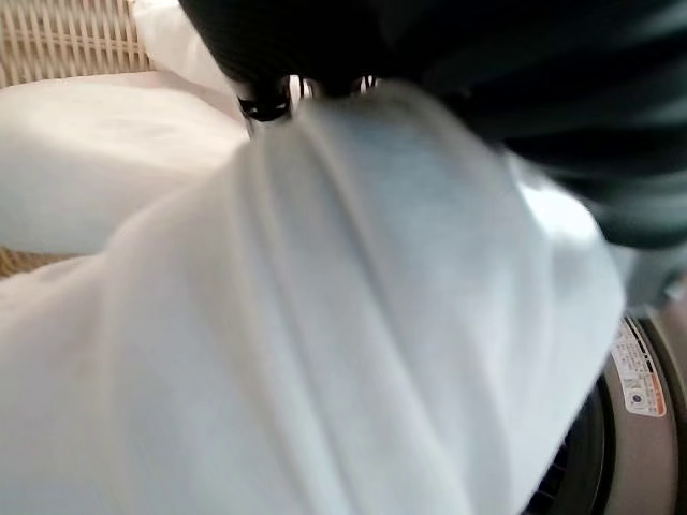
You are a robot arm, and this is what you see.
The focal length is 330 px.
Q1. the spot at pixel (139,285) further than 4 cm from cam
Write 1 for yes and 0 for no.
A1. 1

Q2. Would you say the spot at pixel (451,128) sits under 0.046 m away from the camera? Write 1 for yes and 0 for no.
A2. 0

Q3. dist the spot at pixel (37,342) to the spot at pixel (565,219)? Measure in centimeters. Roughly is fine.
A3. Straight line: 11 cm.

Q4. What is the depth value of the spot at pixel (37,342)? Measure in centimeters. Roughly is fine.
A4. It's about 7 cm away.

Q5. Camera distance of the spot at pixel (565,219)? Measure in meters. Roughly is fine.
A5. Approximately 0.07 m.

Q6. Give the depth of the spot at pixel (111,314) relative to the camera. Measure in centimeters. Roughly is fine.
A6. I'd estimate 6 cm.

